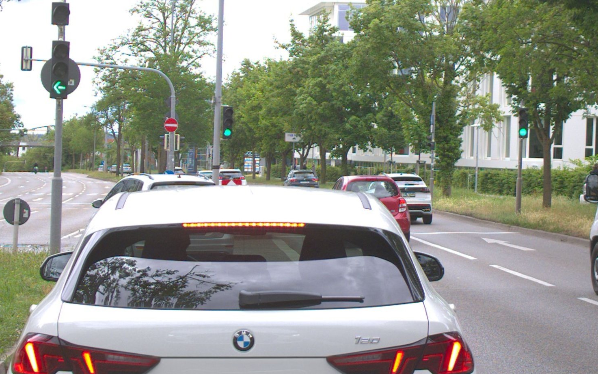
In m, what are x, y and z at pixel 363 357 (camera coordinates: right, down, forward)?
(0.21, 0.57, 4.64)

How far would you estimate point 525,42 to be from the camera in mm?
36776

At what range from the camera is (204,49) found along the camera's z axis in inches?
3037

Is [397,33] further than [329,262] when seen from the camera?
Yes

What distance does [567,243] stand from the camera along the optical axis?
101ft

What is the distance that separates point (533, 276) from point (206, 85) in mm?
43138

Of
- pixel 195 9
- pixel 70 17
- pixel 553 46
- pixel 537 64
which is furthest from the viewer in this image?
pixel 195 9

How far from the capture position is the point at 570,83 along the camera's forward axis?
43157 millimetres

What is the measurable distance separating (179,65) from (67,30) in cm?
4362

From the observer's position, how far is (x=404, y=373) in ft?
15.4

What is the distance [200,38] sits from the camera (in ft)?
243

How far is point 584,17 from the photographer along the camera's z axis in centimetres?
3332

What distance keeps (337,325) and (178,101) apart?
5230 centimetres

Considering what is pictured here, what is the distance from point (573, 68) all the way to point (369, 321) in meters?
35.5

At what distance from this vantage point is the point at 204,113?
6346cm

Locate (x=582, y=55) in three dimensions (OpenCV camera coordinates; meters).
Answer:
(7.77, -3.59, 38.30)

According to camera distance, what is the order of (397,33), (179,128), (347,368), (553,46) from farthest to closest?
(397,33), (179,128), (553,46), (347,368)

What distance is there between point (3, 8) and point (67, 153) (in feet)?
25.3

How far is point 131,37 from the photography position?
251ft

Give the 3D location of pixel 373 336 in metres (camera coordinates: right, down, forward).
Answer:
(0.25, 0.50, 4.64)

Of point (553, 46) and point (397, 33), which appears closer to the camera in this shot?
point (553, 46)

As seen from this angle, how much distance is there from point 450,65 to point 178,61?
40.2ft

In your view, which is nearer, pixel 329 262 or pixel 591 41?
pixel 329 262
